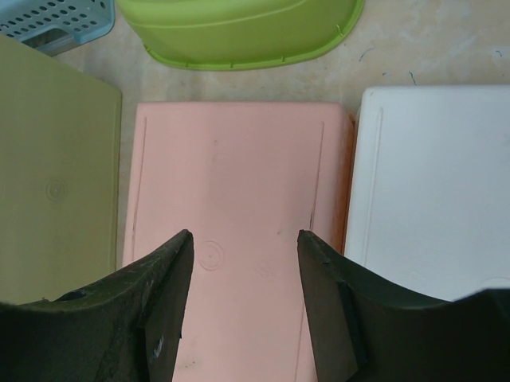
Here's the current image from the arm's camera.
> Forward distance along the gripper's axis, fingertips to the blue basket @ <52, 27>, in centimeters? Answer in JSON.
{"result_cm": 35.1}
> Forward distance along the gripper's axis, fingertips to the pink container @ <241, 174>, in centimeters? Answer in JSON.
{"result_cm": 9.5}
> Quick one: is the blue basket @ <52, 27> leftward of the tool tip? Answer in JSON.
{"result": true}
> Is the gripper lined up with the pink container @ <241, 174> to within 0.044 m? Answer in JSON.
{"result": false}
